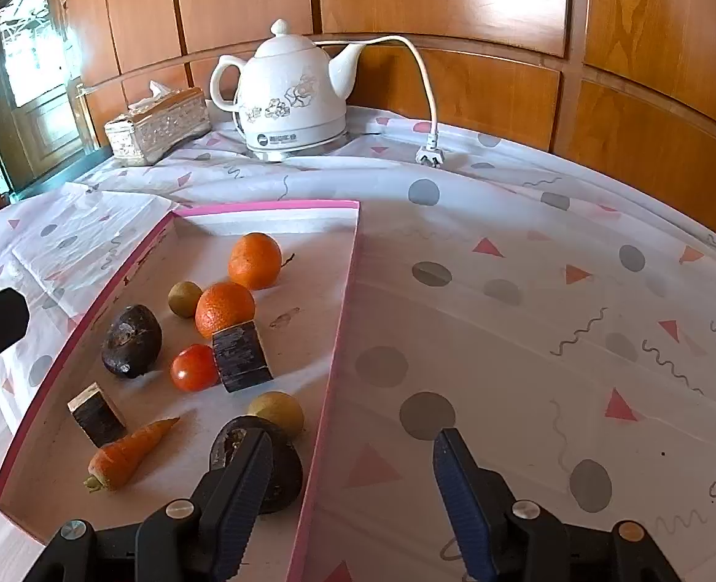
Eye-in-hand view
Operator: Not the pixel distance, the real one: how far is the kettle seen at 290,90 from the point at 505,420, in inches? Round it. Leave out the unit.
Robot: 17
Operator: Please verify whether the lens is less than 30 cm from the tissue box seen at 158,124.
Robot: Nope.
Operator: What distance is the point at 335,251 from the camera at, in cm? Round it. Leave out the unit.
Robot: 30
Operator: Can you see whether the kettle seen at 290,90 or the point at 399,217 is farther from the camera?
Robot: kettle seen at 290,90
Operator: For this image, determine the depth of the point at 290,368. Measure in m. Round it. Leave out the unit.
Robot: 0.22
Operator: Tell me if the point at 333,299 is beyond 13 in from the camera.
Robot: Nope.
